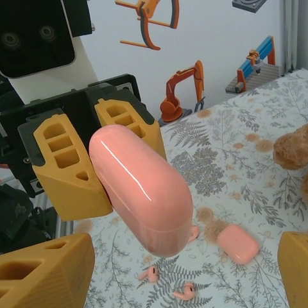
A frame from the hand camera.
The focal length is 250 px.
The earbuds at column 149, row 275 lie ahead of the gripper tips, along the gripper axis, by 0.19 m.
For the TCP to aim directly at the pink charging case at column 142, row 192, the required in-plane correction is 0.02 m to the left and 0.02 m up.
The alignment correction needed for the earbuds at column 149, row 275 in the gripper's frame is 0.05 m to the left and 0.26 m down.
